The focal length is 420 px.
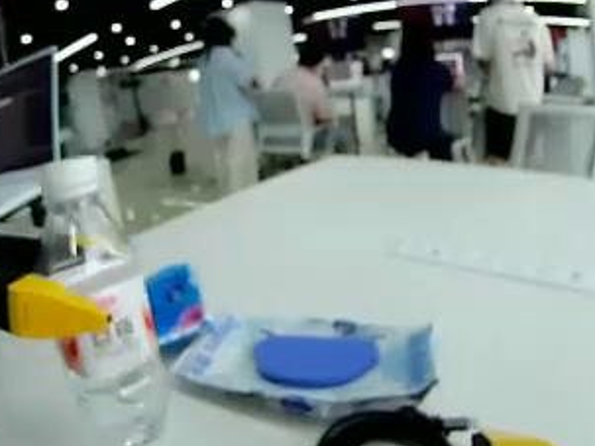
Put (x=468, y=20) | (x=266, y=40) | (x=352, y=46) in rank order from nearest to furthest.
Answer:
(x=468, y=20), (x=352, y=46), (x=266, y=40)

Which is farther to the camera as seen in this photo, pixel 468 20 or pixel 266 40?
pixel 266 40

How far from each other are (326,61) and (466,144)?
60.51 inches

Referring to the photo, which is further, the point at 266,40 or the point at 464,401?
the point at 266,40

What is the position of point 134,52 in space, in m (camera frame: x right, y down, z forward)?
(-2.162, -2.427, 5.137)

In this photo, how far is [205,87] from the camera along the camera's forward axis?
309.9cm

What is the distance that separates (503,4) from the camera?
2.13m

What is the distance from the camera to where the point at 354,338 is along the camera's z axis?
0.36 m

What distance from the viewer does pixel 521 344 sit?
33.7 centimetres

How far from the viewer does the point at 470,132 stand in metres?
2.49

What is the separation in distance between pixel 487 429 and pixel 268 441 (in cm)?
16.1

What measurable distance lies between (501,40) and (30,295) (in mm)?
2641

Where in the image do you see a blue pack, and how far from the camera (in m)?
(175, 301), 0.400 m

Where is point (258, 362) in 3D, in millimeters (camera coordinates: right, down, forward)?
(-31, 118, 338)

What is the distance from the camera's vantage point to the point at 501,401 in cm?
27.5

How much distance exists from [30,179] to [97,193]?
21.93 inches

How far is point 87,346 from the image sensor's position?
18.9 centimetres

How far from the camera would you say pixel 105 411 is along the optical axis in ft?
0.66

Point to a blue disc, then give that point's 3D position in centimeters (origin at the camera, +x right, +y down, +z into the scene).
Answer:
[311,364], at (1.3, 11.4, 32.7)

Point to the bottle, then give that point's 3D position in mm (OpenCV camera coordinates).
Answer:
(112, 354), at (-96, 69, 195)
